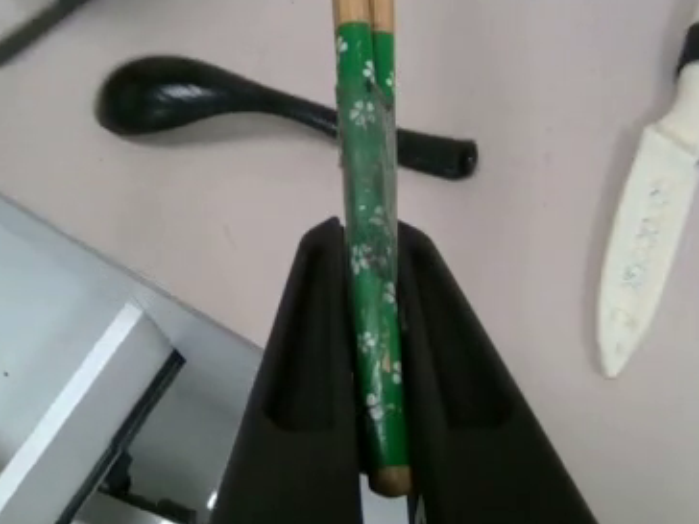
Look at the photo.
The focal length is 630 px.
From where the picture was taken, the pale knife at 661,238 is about 25.7cm away.
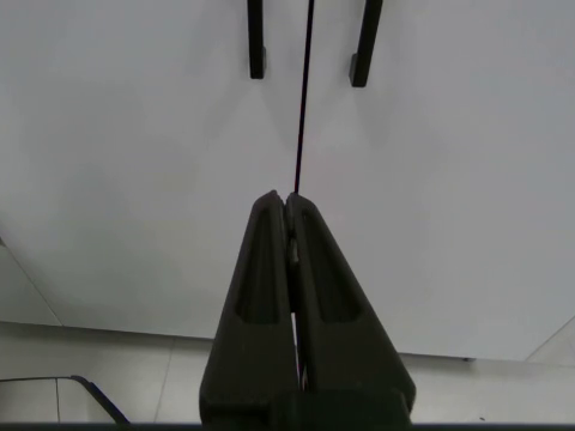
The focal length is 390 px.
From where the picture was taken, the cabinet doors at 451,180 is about 40.0cm away.
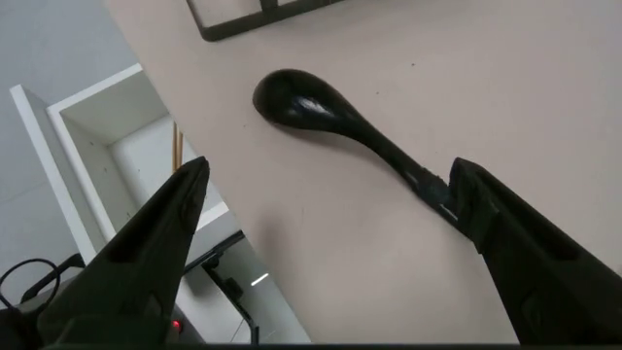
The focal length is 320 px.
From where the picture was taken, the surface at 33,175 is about 103.1cm away.
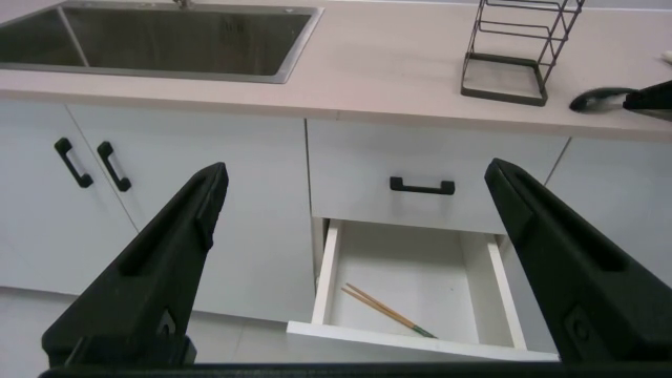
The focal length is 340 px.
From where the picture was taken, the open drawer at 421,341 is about 48.5cm away.
